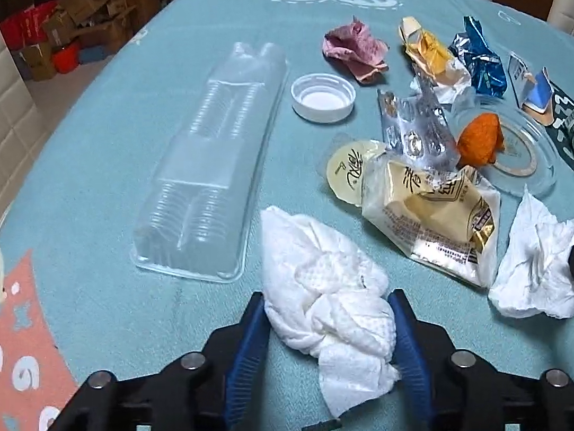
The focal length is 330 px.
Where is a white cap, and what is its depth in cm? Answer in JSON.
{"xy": [323, 98], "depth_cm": 19.4}
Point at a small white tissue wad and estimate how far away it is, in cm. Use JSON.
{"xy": [323, 287], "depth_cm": 10.9}
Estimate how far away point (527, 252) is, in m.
0.14
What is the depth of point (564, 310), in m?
0.11
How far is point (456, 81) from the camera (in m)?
0.21
